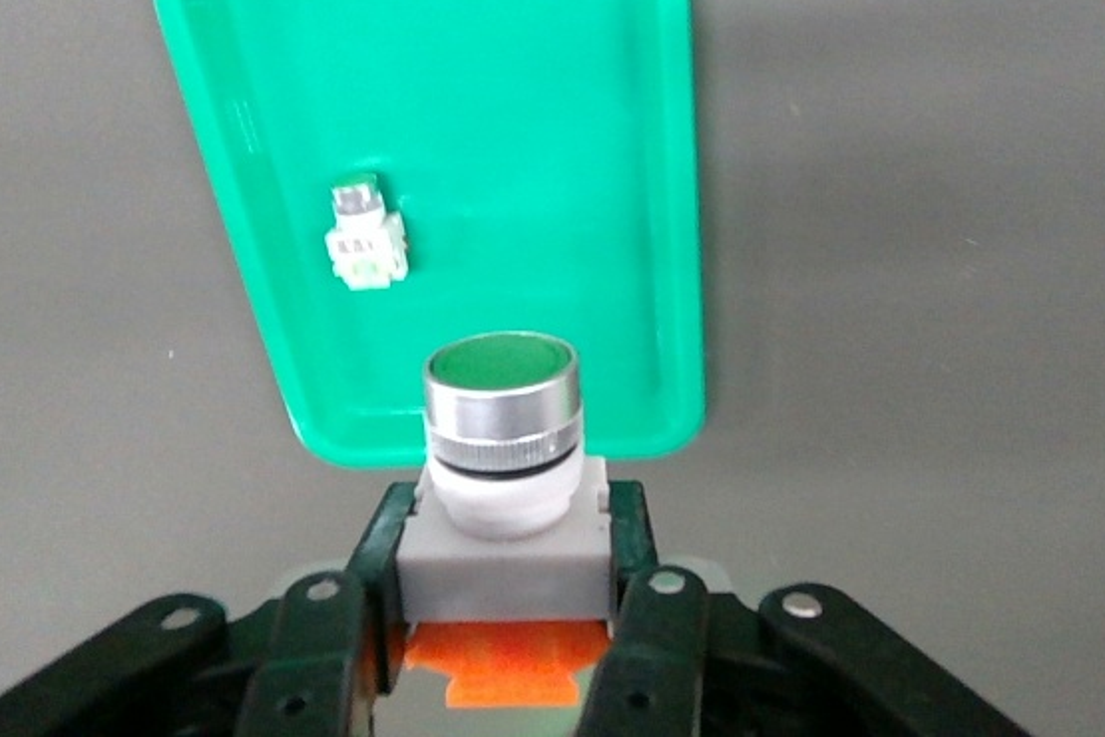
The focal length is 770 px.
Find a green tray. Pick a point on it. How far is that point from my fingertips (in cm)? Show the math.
Where the fingertips would meet: pixel (517, 559), depth ~ 16.4 cm
Green tray: pixel (482, 50), depth ~ 40.9 cm
Forward = object depth - fingertip depth = 40.9 - 16.4 = 24.5 cm
Right of the fingertips ~ -3.4 cm
Down from the fingertips ~ -17.7 cm
Distance = sqrt(forward**2 + right**2 + down**2) = sqrt(24.5**2 + (-3.4)**2 + (-17.7)**2) = 30.4 cm
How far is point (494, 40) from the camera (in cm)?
40.6
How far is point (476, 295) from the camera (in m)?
0.478
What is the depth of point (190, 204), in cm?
46.5
